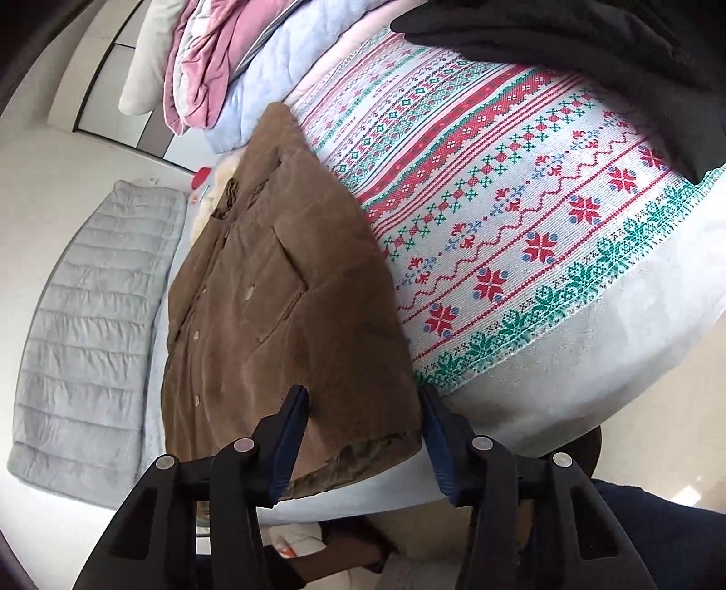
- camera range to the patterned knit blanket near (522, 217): 0.104 metres
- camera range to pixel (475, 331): 0.111 metres
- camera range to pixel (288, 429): 0.086 metres
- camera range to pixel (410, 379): 0.113 metres
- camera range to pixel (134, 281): 0.896 metres
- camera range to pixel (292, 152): 0.286 metres
